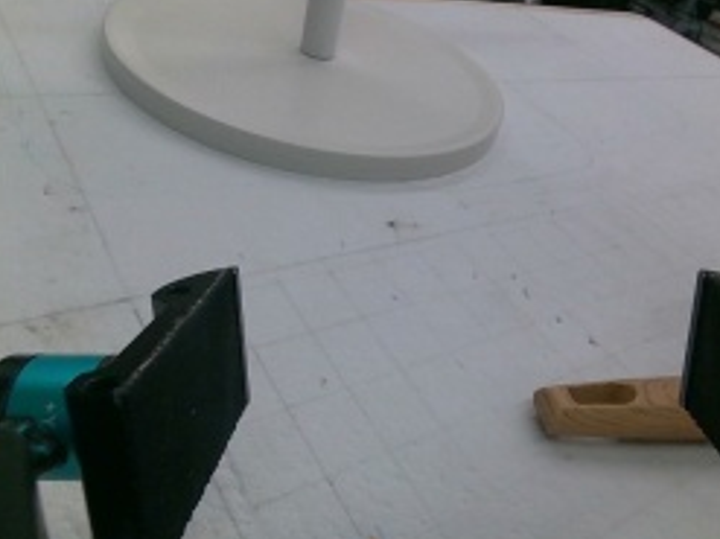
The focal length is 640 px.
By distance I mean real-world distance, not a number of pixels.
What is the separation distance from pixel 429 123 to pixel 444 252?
0.088 metres

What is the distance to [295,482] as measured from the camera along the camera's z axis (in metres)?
0.161

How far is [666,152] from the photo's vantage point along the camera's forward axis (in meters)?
0.384

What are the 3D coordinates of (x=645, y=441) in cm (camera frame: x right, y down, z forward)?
(9.2, 5.6, 19.7)

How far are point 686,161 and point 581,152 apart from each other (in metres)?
0.081

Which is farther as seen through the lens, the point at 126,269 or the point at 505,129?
the point at 505,129

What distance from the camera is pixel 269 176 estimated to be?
10.42 inches

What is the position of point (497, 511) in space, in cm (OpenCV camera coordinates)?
(3.7, 6.5, 16.6)

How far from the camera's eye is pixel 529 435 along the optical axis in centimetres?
18.8

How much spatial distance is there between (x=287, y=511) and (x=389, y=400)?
47 millimetres

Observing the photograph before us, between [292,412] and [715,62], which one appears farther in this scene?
[715,62]

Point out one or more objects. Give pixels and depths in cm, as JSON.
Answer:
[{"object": "wooden handle", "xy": [610, 409], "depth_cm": 18.3}]

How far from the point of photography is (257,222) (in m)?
0.239

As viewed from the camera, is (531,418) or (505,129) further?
(505,129)

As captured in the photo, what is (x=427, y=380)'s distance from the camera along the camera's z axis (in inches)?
7.75

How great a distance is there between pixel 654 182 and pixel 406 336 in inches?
8.56

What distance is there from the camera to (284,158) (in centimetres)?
26.9

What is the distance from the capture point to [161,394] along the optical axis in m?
0.073
